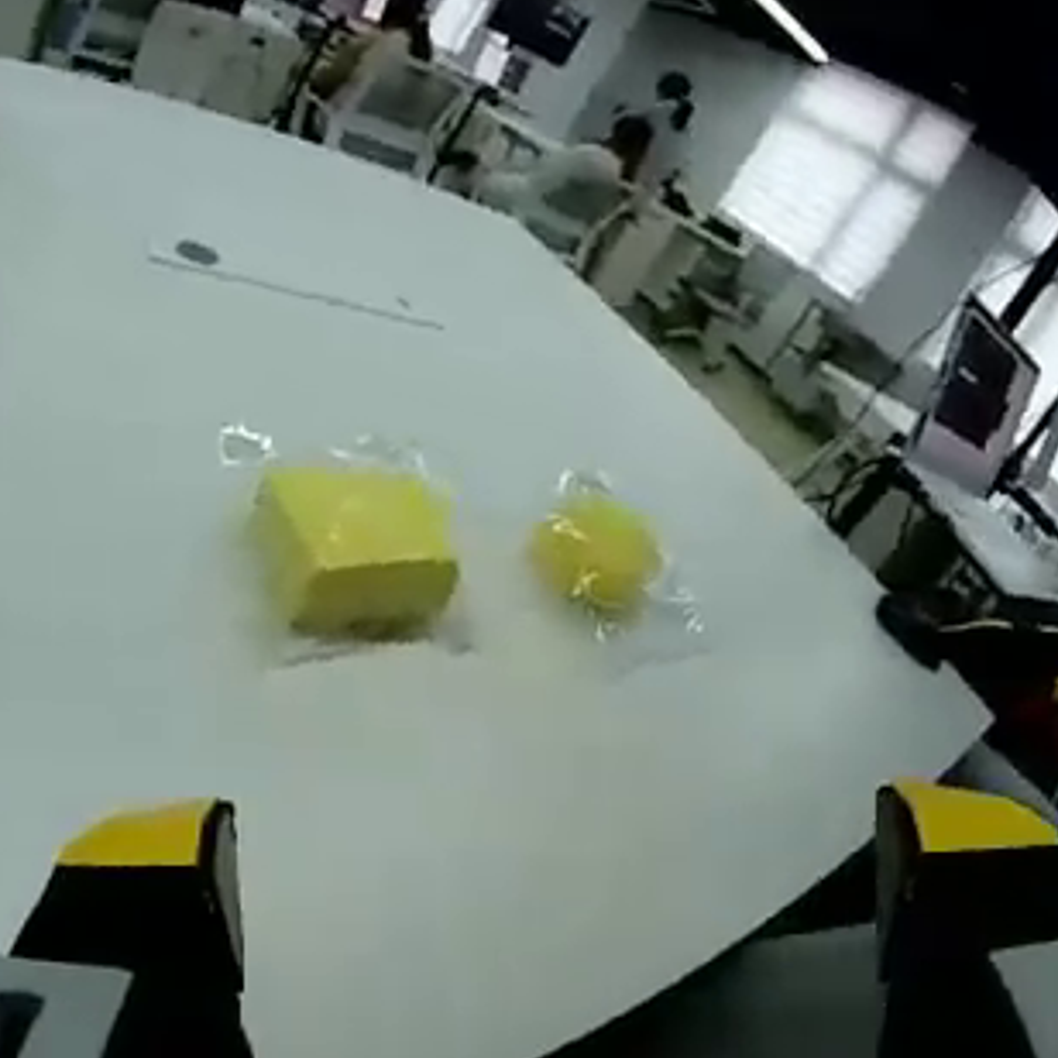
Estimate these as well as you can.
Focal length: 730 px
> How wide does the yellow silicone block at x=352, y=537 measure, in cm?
9.2
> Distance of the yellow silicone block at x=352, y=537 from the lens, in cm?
31.8
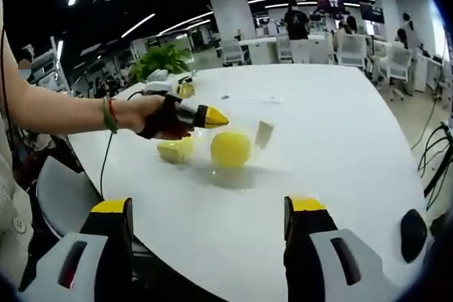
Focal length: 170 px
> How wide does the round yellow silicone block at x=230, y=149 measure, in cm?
7.8
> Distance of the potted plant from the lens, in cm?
87.7
